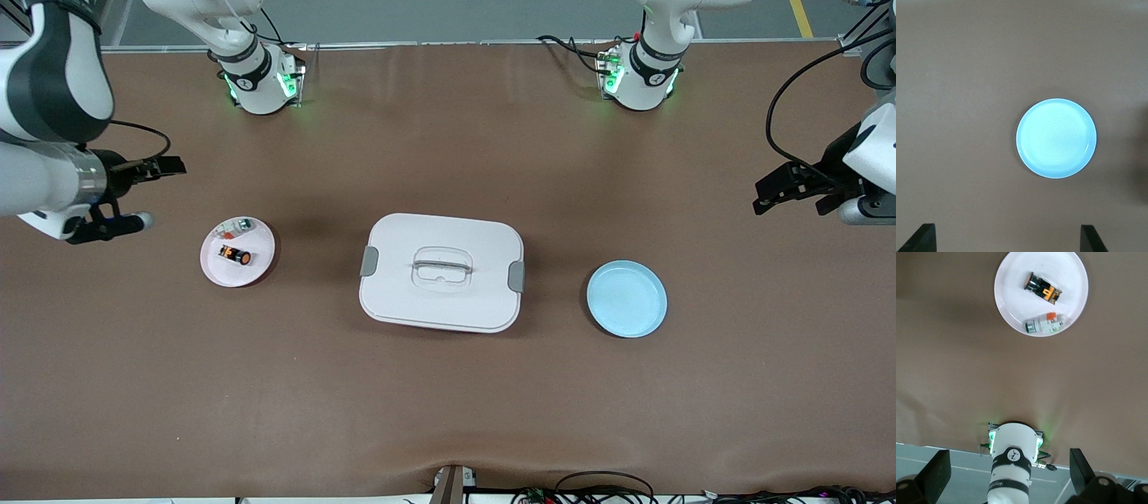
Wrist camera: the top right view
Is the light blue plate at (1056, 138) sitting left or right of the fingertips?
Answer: right
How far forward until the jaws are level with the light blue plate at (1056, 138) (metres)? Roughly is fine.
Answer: 0.43 metres
